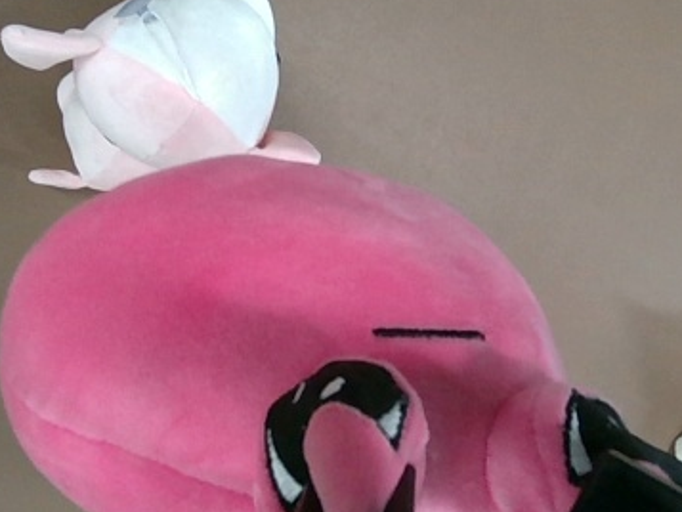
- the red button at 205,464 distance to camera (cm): no red button in this image
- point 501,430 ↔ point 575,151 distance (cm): 52.7
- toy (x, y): 270,306
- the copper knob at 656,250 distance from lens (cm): not in this picture
